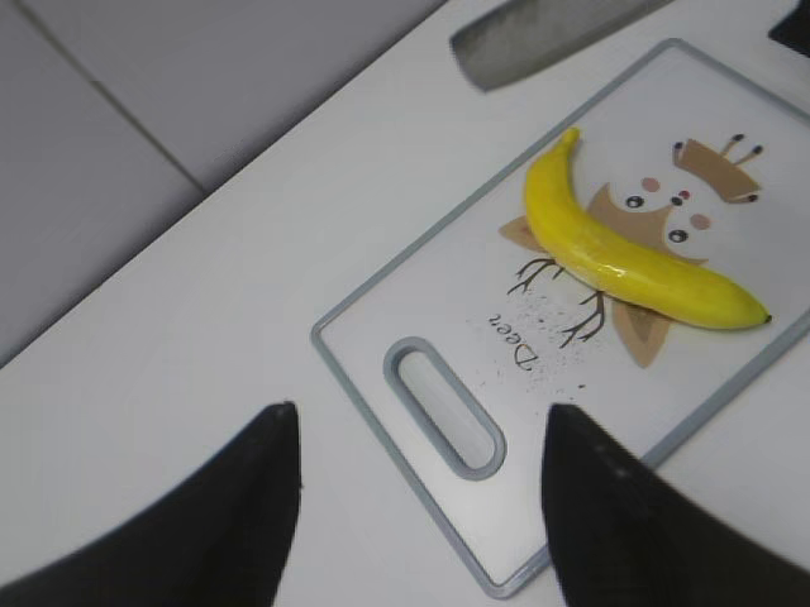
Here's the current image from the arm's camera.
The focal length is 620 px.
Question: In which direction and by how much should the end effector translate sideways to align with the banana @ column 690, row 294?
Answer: Should be 16.4 centimeters to the right.

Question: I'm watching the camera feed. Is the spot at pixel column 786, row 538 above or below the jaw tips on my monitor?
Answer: In the photo, the spot at pixel column 786, row 538 is below the jaw tips.

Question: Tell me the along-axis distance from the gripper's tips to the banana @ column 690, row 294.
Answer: Still 24.7 centimeters.

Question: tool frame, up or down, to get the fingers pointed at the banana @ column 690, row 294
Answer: Move down.

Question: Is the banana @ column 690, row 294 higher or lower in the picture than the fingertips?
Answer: In the picture, the banana @ column 690, row 294 appears higher than the fingertips.

